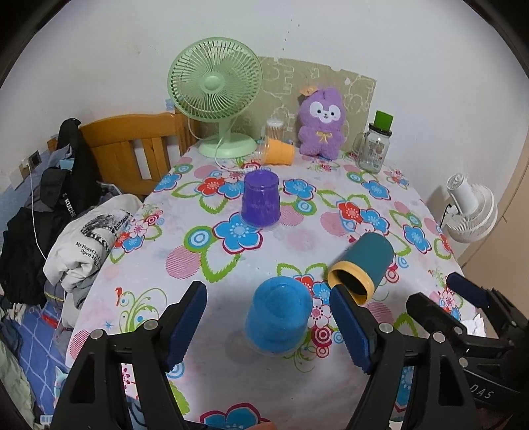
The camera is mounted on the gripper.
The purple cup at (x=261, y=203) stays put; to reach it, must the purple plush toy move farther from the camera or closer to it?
closer

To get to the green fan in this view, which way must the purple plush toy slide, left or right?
left

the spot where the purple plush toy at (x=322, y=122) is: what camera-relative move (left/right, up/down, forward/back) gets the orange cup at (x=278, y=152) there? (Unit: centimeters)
right: 13.0 centimeters, up: 11.3 centimeters and forward: 3.0 centimeters

